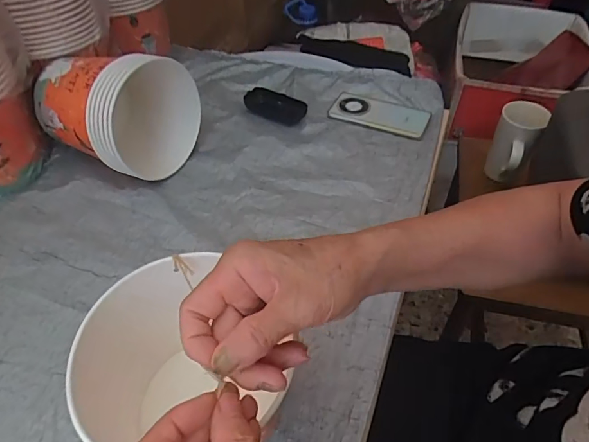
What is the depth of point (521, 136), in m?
0.78
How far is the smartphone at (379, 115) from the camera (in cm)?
72.1
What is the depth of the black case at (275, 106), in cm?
72.3
